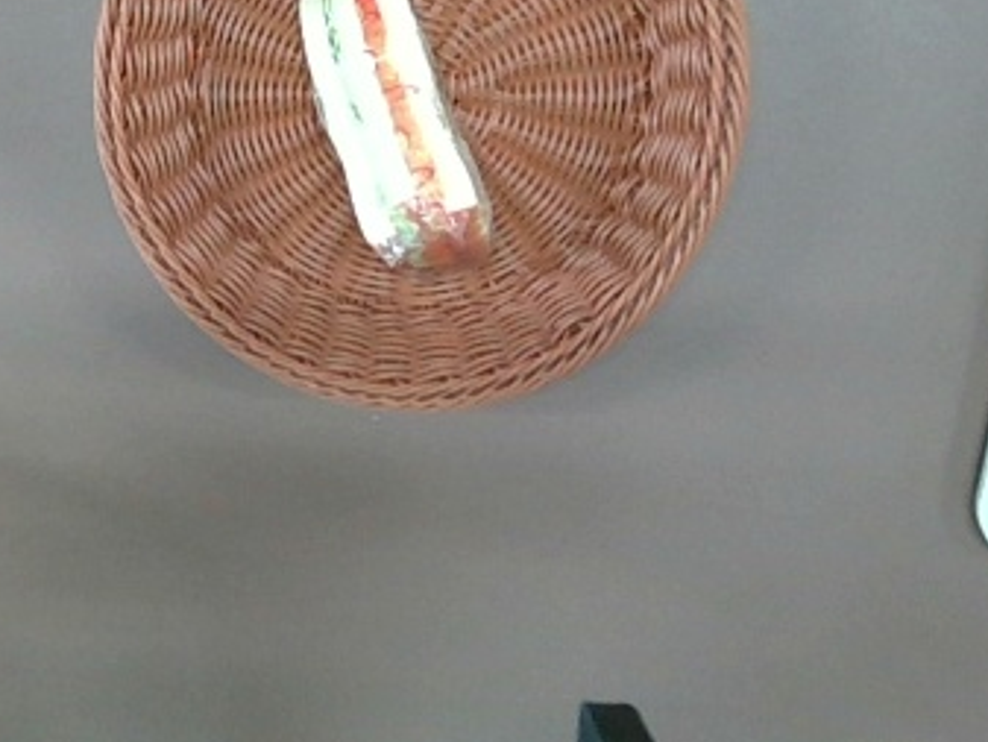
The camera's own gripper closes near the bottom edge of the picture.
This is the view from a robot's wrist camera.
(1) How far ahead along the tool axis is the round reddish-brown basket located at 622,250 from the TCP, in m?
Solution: 0.385 m.
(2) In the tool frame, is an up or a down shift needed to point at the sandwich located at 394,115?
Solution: Up.
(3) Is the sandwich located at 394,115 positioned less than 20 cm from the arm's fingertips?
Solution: No.
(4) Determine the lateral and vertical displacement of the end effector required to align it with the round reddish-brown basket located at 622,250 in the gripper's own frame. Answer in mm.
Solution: 150 mm right, then 39 mm up.
